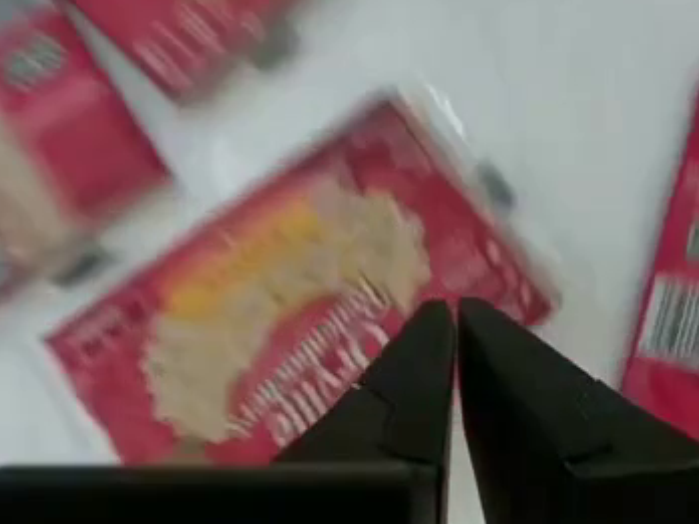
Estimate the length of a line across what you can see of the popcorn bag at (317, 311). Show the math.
Real size ~ 15.5 cm
Edges: (118, 455), (471, 202)
Size in pixels = sqrt((471 - 118)**2 + (455 - 202)**2) = 434 px
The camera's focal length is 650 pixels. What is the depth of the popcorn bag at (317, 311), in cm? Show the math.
Depth = focal length * real size / size in pixels = 650 * 15.5 / 434 = 23.2 cm
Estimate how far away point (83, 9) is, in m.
0.26
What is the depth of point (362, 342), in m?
0.23
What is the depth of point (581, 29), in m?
0.26
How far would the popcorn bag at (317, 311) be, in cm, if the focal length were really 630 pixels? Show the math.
Depth = focal length * real size / size in pixels = 630 * 15.5 / 434 = 22.5 cm
